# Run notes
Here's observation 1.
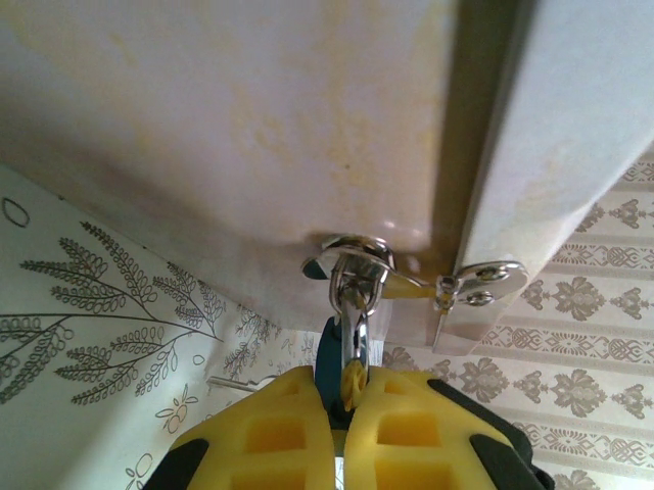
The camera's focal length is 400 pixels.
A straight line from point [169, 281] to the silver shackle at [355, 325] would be 2.2 inches long.
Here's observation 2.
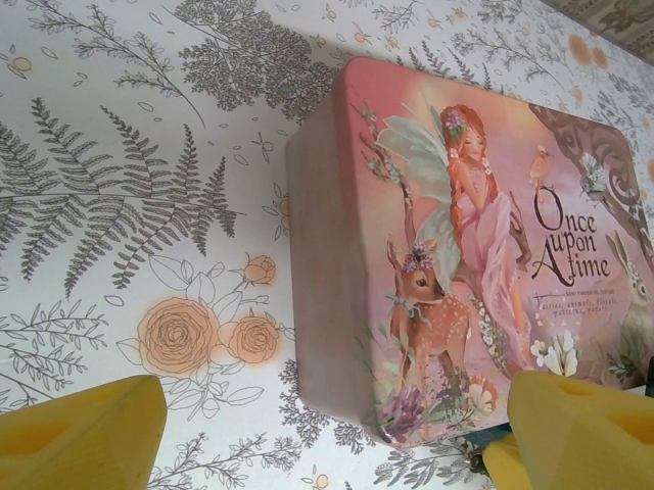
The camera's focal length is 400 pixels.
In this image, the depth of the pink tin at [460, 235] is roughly 7.7 inches.
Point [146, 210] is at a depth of 8.4 inches.
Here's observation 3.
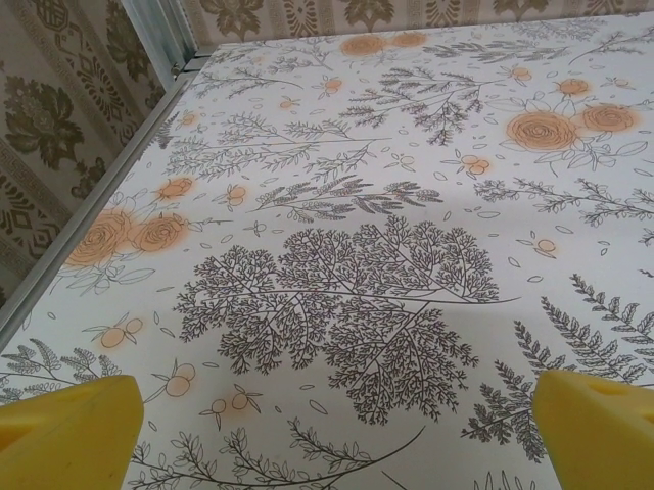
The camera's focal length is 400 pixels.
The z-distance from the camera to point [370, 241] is 8.2 inches.
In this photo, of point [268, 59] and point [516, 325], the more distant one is point [268, 59].
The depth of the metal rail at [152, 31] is 16.0 inches.
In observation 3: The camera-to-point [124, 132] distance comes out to 15.4 inches.
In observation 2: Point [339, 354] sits 7.2 inches from the camera.
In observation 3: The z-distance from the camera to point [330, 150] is 10.3 inches.
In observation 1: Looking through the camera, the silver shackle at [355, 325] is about 3.1 inches away.
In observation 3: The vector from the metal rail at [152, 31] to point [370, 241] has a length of 14.1 inches.
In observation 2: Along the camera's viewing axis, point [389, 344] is 6.4 inches out.
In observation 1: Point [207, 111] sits 2.0 inches from the camera.
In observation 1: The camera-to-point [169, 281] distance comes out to 4.2 inches.
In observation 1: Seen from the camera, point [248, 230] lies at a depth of 3.2 inches.
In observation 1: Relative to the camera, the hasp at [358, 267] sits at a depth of 3.1 inches.
